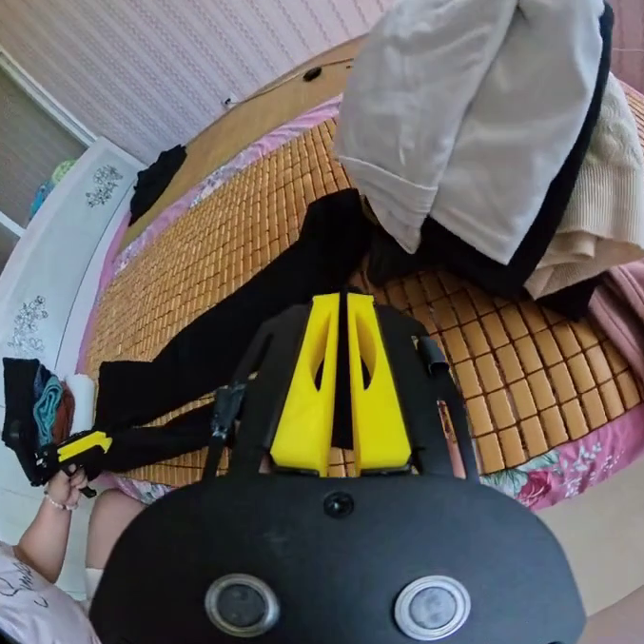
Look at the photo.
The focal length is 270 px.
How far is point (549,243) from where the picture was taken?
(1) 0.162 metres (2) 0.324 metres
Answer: (1)
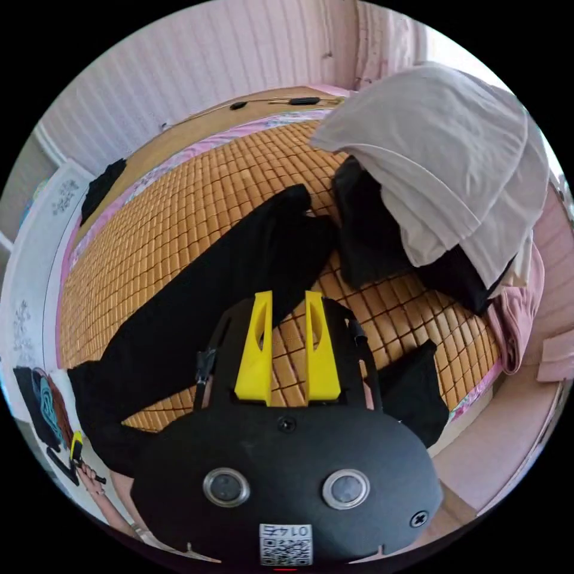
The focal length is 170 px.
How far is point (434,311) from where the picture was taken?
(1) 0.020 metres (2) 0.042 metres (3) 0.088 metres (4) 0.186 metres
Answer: (4)
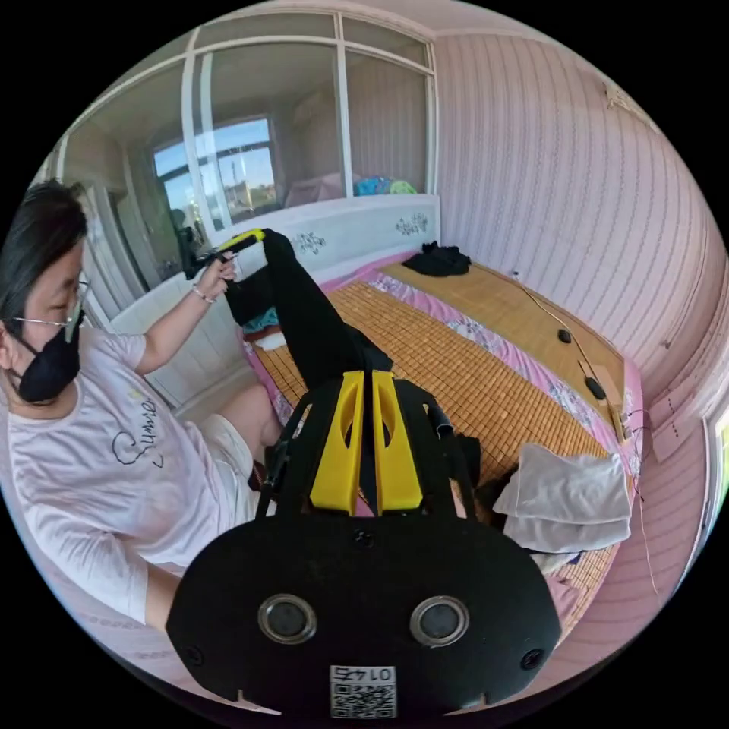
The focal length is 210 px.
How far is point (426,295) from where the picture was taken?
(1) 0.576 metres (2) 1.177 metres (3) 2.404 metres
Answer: (2)
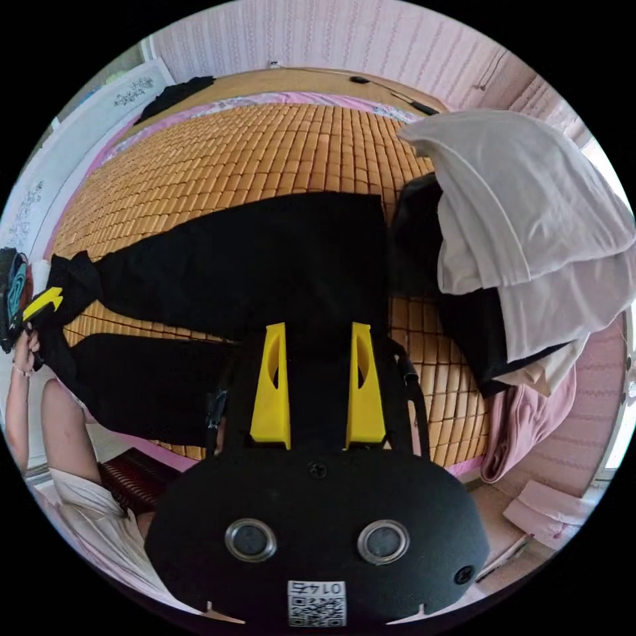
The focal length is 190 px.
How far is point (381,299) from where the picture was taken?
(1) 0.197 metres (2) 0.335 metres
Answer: (1)
